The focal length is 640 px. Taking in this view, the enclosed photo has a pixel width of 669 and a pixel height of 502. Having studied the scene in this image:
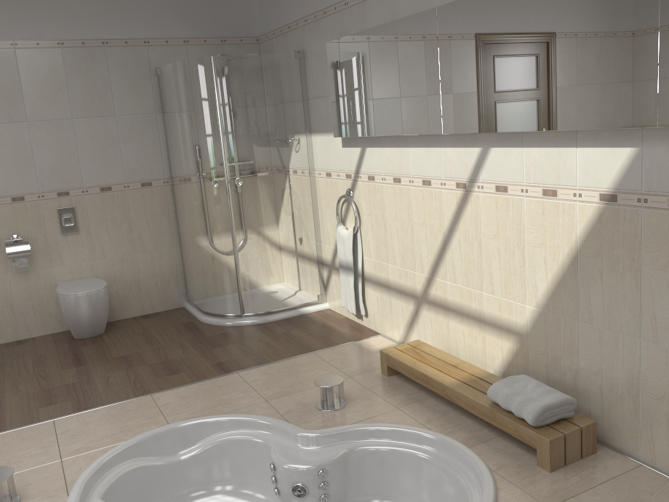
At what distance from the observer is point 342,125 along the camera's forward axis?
4.11m

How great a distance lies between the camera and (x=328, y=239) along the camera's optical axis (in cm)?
477

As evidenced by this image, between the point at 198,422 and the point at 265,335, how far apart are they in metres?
1.31

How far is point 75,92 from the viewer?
4.78 metres

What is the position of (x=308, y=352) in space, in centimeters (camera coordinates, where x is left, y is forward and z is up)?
(16, 405, -64)

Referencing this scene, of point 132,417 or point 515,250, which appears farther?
point 132,417

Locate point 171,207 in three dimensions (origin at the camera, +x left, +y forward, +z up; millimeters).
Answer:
(1305, 5215, 348)

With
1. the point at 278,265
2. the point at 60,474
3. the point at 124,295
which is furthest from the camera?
the point at 124,295

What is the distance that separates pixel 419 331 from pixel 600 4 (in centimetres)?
213

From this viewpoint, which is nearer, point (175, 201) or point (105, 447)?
point (105, 447)

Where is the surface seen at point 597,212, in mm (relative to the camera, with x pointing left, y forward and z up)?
(-1033, 2510, 153)

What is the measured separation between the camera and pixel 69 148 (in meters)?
4.82

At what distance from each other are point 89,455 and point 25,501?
37 centimetres

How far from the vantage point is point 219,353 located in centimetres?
418

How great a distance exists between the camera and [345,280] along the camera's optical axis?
14.7 feet

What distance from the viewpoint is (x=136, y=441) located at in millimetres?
3043

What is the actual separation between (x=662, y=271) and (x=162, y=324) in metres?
3.65

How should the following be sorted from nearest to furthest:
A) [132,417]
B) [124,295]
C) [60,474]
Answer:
[60,474] < [132,417] < [124,295]

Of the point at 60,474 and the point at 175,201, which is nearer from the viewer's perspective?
the point at 60,474

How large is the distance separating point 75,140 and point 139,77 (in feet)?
2.22

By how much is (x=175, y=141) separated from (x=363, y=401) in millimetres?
2589

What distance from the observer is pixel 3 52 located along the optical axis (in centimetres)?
454

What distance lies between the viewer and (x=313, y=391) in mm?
3466
